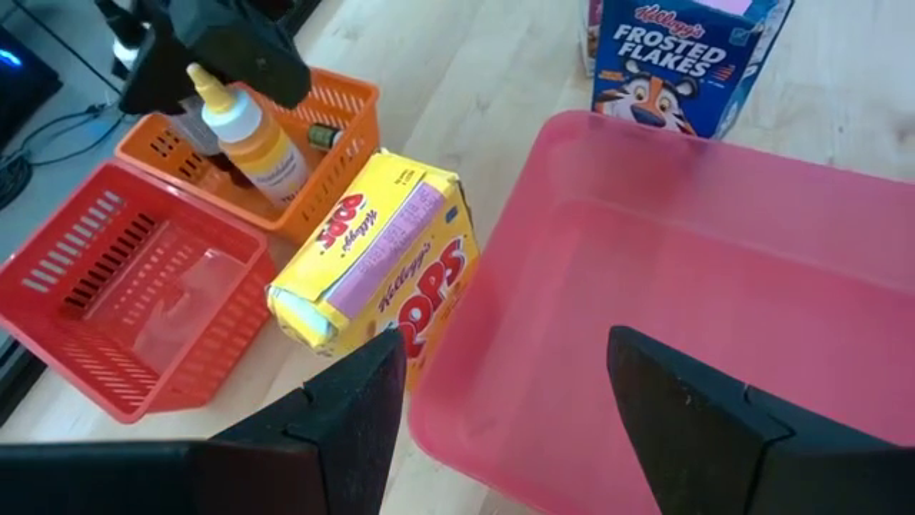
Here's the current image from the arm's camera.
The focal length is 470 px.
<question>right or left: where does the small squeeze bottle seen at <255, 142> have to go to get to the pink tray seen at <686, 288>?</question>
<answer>right</answer>
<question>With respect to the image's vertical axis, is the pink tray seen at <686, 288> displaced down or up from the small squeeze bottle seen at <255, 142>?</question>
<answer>down</answer>
